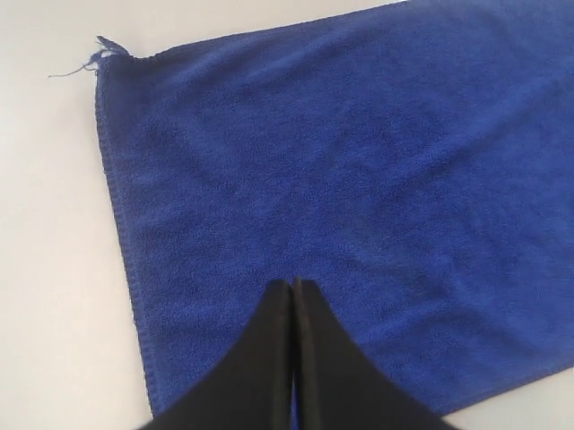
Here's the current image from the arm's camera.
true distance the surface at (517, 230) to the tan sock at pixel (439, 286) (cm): not visible
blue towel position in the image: (341, 162)
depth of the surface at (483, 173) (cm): 32
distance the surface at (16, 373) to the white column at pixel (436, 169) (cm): not found
